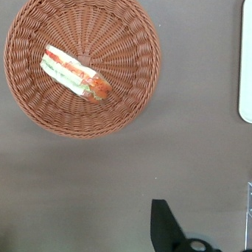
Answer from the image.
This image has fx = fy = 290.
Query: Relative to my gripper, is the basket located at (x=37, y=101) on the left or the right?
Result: The basket located at (x=37, y=101)? left.
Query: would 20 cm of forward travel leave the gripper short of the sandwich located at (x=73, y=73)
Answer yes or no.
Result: Yes
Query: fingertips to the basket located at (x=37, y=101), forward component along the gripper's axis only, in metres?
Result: Approximately 0.42 m.
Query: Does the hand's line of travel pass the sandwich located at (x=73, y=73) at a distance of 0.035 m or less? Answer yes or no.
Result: No
